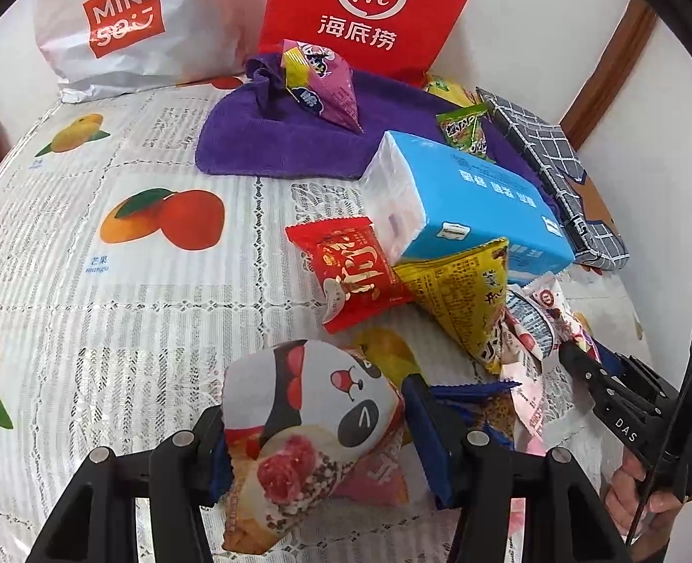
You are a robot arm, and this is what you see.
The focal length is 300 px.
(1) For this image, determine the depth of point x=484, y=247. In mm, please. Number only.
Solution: 139
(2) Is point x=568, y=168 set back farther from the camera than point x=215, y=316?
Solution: Yes.
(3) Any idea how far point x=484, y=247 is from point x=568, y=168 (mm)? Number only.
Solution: 509
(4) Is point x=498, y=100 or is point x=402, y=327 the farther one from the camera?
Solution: point x=498, y=100
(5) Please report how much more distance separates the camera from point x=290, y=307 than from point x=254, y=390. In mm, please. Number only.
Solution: 77
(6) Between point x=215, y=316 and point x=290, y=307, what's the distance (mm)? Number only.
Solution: 39
